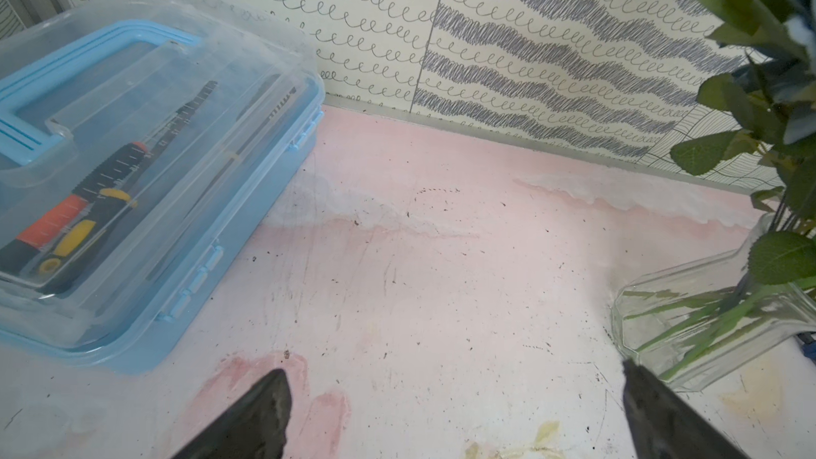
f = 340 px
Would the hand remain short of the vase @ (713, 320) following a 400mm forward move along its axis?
no

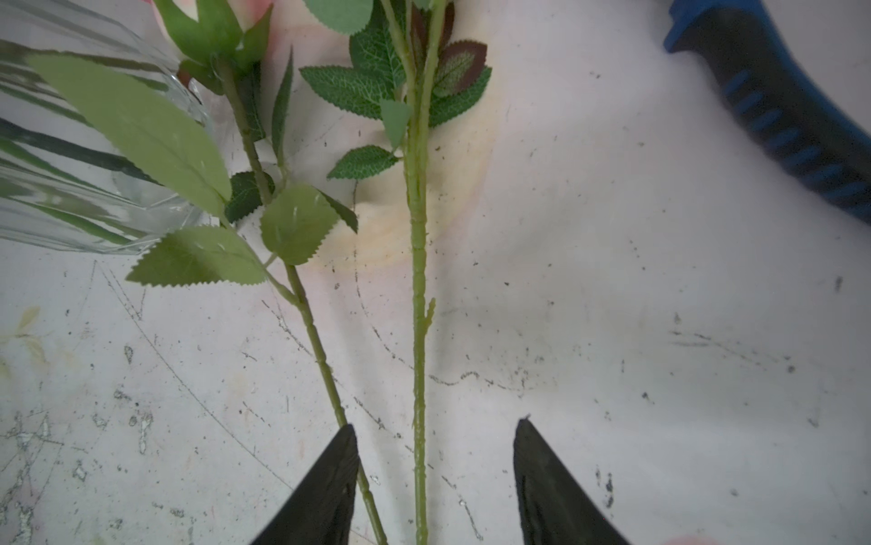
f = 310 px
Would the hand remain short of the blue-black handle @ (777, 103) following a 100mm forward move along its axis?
no

